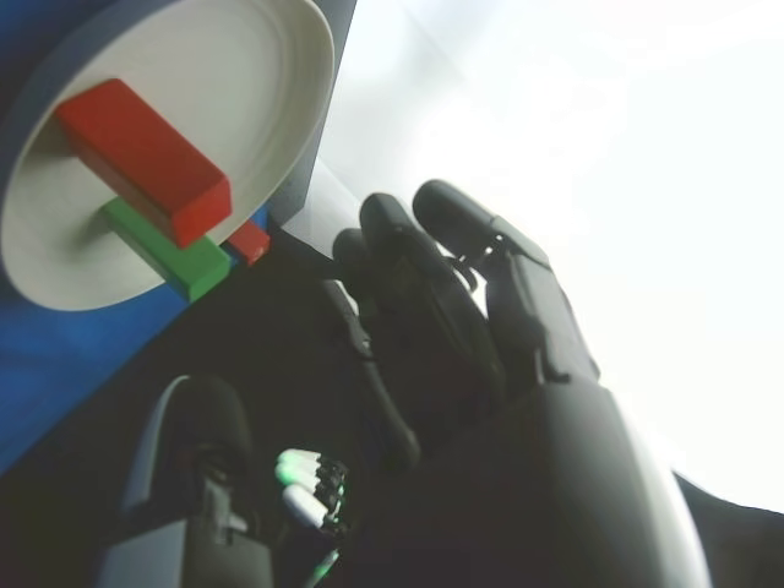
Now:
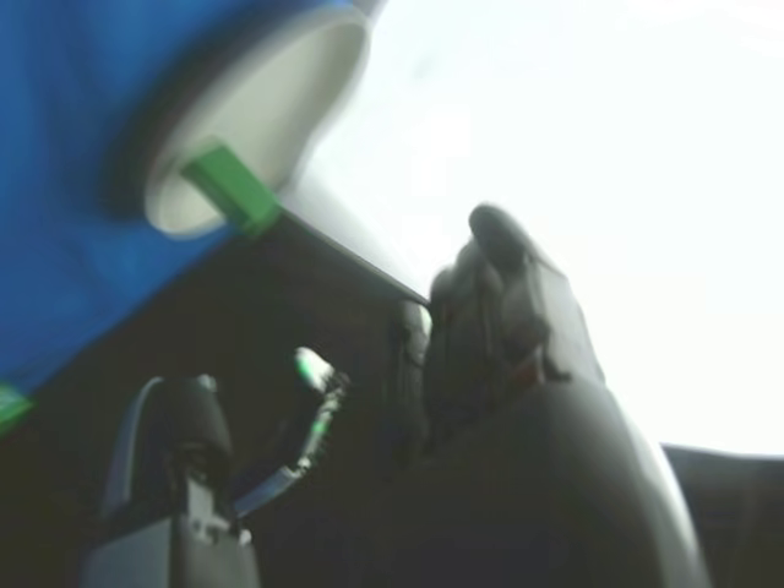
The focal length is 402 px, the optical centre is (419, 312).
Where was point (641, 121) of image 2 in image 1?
[742, 123]
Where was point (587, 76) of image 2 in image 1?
[662, 66]
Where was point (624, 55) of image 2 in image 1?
[717, 33]
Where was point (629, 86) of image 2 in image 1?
[725, 76]
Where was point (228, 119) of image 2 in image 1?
hidden
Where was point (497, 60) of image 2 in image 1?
[536, 54]
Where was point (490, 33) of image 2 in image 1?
[524, 19]
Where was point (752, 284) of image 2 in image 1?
out of view
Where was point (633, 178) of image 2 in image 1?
[730, 198]
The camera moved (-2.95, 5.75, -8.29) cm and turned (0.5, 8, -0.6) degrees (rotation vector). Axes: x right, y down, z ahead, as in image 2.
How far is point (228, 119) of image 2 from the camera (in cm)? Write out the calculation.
Same point in image 1: hidden, so can't triangulate
Estimated depth ~ 29.8 cm
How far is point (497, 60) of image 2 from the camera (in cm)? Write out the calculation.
Same point in image 1: (536, 54)
Lens distortion: small
With the camera's turn undone = (536, 54) rotated by (-0.5, -8, 0.6) degrees = (479, 68)
Disparity in x = 479 - 497 = -18 px
Pixels from centre = 479 - 419 = 60 px
Depth = (focal length * move right - pixels from centre * move ahead) / disparity = (402 * (-2.95) - 60 * (-8.29)) / (-18) = (-1185.9 - (-497.4)) / (-18) = -688.5 / (-18) = 38.2 cm
